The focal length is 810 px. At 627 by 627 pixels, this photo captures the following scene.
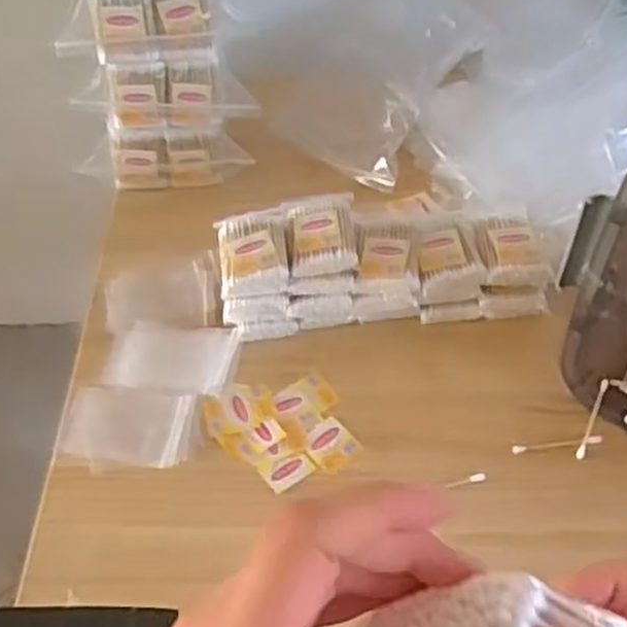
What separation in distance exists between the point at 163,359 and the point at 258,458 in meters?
0.13

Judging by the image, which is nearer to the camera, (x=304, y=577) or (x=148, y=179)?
(x=304, y=577)

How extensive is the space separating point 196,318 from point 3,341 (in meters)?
0.67

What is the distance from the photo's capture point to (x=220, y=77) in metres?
0.79

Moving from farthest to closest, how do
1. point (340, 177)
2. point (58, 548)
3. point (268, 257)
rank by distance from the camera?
1. point (340, 177)
2. point (268, 257)
3. point (58, 548)

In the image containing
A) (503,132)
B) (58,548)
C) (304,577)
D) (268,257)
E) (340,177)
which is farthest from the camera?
(340,177)

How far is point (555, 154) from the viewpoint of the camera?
739mm

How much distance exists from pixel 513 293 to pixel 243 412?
0.26m

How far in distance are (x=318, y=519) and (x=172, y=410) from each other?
48.0 centimetres

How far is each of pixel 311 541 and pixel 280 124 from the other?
71.4 centimetres

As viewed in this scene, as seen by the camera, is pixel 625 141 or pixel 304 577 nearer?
pixel 304 577

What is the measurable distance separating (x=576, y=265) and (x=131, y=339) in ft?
1.24

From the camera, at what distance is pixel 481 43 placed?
2.771ft

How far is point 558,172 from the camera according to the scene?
730mm

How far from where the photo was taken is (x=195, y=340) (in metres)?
0.71

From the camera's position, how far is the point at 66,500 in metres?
0.62

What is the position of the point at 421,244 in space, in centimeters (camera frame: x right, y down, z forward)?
(9.3, -5.9, 70.5)

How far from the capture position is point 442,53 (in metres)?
0.84

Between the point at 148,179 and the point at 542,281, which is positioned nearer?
the point at 542,281

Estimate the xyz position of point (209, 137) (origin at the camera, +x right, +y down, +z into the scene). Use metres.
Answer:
(-0.106, -0.179, 0.821)

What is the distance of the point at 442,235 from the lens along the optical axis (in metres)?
0.71

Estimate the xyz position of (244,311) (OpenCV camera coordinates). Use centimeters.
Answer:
(-6.0, -0.2, 70.2)

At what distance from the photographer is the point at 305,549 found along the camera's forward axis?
207mm
